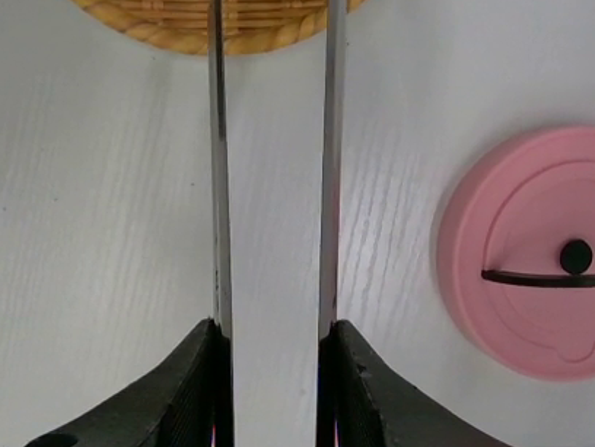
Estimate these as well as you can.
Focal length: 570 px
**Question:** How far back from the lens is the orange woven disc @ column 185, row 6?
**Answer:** Somewhere near 23.7cm.

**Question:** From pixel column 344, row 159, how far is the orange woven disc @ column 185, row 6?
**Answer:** Best guess: 9.5cm.

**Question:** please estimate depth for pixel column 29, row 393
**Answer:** Depth: 26.4cm.

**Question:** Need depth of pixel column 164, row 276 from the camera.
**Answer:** It's roughly 26.5cm from the lens.

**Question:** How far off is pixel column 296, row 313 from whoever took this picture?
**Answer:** 27.4cm.

